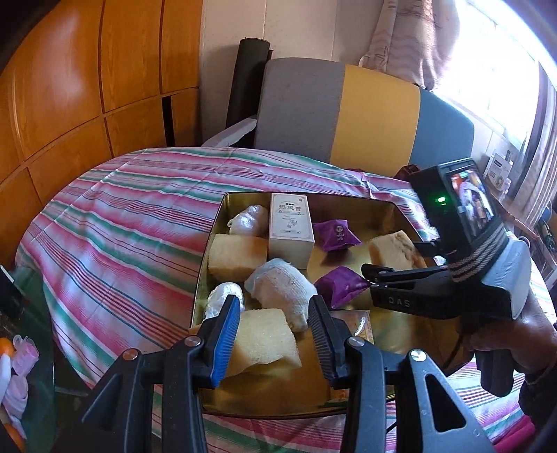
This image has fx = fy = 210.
> Quick one: depth of the spot at column 335, row 383, in cm?
6.2cm
> Camera-wise, the spot at column 110, row 245 or the spot at column 172, row 151, which is closer?
The spot at column 110, row 245
> Which one's nearer, the spot at column 208, row 246 or the spot at column 234, row 204?
The spot at column 208, row 246
> How much is the distance from the spot at column 335, row 383 to the spot at column 208, row 246, in cm?
18.3cm
> What is the distance between the spot at column 103, row 305 and the spot at column 110, row 245, measured point to point, in cm?
11.6cm
> Distance of the spot at column 234, row 204 relative to the spot at column 172, row 151, in cm?
39.1cm
> Depth of the spot at column 103, row 305 from the viewer, in cm?
19.8cm
> camera to the spot at column 424, row 319 distance pls
In cm, please.
21.2cm
